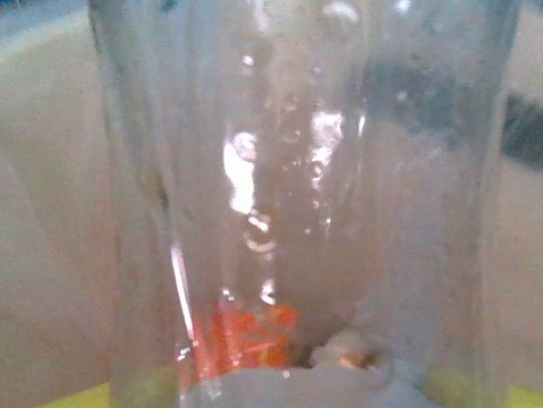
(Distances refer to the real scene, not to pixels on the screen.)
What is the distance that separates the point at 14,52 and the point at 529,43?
138 mm

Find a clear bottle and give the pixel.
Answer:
(305,176)

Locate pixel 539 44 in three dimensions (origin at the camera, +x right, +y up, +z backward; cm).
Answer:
(7.9, 4.7, -12.9)

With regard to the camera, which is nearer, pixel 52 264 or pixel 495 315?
pixel 52 264

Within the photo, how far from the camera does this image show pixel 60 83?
0.112 meters

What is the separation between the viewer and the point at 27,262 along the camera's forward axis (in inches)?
5.12

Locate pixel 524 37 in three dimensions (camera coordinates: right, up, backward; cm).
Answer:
(7.5, 4.9, -12.9)

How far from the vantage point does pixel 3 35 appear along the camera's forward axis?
10.2cm

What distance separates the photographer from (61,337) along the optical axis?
0.527 ft

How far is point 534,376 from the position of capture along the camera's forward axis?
0.204 meters

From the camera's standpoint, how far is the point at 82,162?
0.419 feet

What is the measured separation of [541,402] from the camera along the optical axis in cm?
6.8

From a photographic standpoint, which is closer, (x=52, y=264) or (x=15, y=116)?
(x=15, y=116)

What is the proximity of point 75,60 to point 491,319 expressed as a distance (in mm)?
200

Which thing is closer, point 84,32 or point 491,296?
point 84,32

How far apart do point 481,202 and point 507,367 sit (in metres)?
0.097

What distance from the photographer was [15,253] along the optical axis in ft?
0.409

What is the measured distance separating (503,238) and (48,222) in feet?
0.564
